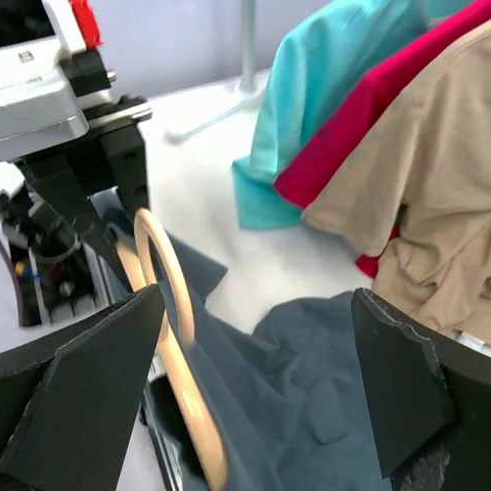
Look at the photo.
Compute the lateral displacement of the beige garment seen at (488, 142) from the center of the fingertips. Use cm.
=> 24.1 to the right
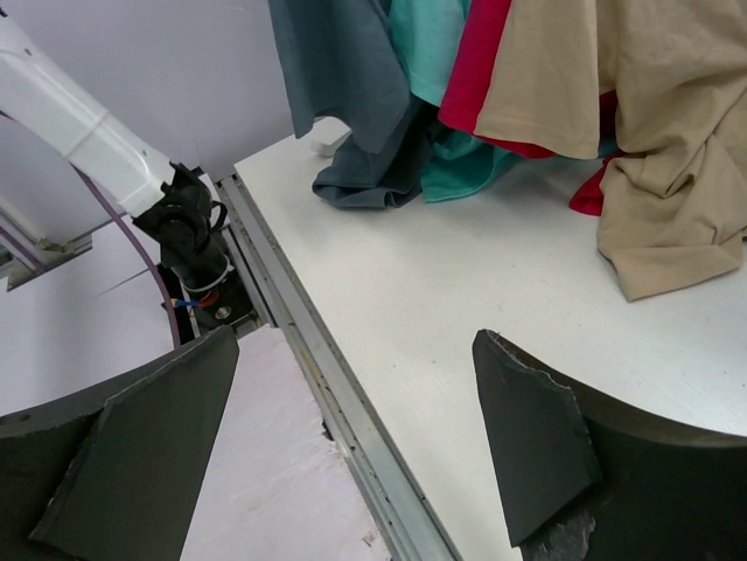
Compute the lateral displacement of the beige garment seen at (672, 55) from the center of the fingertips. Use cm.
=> 27.4 to the right
